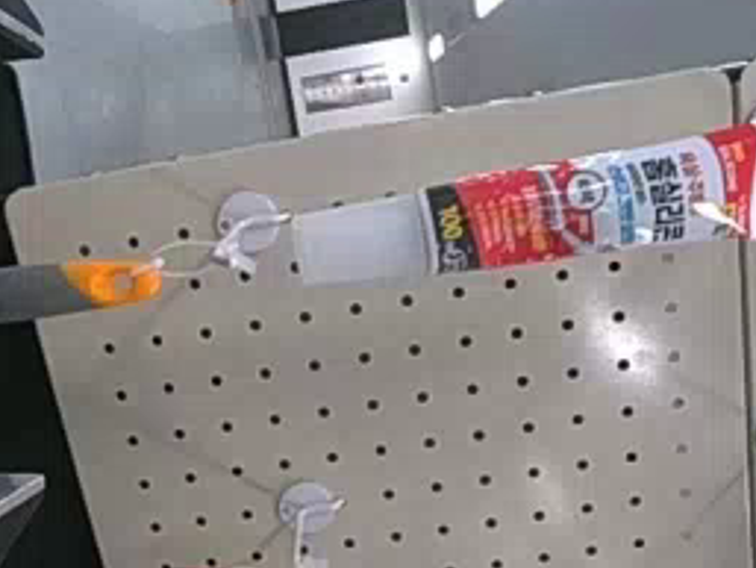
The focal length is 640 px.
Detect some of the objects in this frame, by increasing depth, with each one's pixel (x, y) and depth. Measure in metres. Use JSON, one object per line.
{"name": "white suction cup hook", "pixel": [248, 225], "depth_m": 0.346}
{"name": "white suction cup hook", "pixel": [310, 507], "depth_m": 0.379}

